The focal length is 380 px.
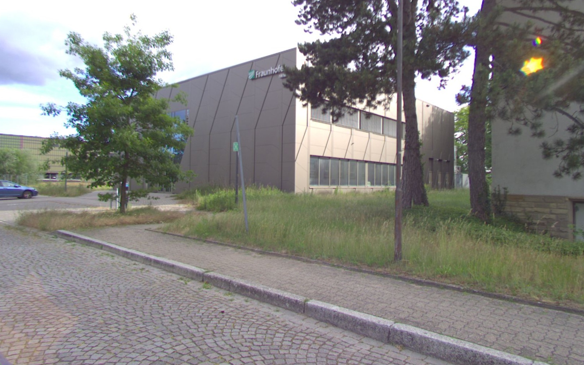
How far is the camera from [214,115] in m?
30.5

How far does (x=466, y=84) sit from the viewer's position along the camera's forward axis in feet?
26.8

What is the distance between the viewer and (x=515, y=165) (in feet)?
53.6

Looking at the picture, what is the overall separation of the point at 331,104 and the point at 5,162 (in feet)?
251

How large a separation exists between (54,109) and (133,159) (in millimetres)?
3045

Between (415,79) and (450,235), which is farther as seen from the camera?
(415,79)

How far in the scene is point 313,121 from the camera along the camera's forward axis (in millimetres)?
26233

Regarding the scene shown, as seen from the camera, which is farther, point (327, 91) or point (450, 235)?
point (327, 91)

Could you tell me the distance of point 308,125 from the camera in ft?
85.1

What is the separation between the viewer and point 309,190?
2326 cm

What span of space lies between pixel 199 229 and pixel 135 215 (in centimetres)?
517

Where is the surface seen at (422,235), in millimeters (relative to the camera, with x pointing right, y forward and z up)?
(3052, 8922, -1196)

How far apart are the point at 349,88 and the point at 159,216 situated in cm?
871

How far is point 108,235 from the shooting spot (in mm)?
10129

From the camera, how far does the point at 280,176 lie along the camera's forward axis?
25668 millimetres

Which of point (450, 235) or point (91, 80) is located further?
point (91, 80)

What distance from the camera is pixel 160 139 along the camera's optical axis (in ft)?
43.6

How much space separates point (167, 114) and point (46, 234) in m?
6.58

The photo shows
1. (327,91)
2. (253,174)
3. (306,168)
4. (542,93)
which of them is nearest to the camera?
(542,93)

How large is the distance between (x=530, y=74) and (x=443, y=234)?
372cm

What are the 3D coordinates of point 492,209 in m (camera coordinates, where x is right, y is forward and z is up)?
(7.33, 13.89, -0.96)

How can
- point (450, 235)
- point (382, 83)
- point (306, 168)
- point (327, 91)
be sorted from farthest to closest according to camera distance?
point (306, 168) → point (327, 91) → point (382, 83) → point (450, 235)

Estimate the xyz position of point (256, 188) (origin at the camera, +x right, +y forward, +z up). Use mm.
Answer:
(-2230, 24236, -371)
